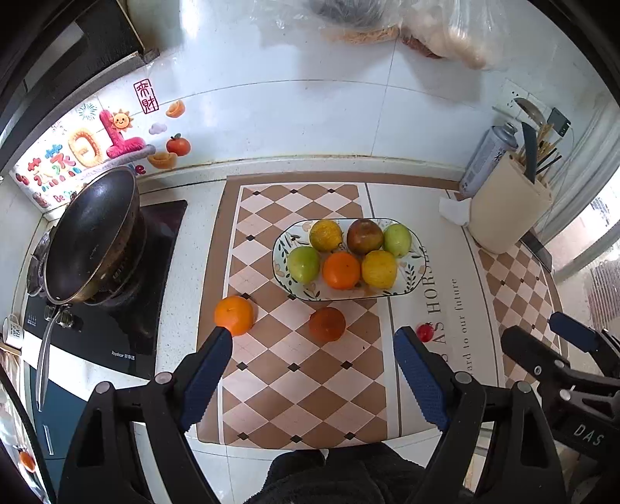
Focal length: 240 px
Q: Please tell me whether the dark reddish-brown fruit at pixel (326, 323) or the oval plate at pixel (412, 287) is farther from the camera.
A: the oval plate
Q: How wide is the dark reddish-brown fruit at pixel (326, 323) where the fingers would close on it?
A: 5.6 centimeters
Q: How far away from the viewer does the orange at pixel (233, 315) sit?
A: 33.7 centimeters
